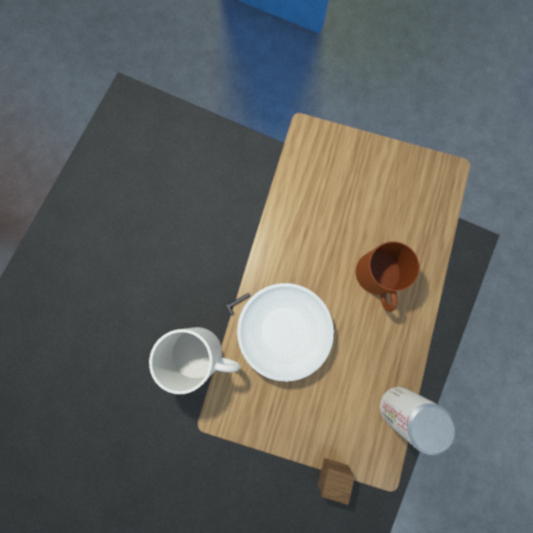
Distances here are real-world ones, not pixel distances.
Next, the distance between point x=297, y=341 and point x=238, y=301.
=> 12 cm
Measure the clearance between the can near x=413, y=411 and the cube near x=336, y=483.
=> 9 cm
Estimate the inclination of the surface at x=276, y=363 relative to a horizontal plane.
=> 42°
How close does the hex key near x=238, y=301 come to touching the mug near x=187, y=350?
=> 4 cm
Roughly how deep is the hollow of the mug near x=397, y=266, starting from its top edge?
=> 8 cm
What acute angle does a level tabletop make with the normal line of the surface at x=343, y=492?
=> 90°
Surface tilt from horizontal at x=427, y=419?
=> 0°
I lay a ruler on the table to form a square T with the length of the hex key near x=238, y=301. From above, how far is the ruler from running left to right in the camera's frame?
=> 59°
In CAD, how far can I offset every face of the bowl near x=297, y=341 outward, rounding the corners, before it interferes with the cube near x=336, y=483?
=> 14 cm
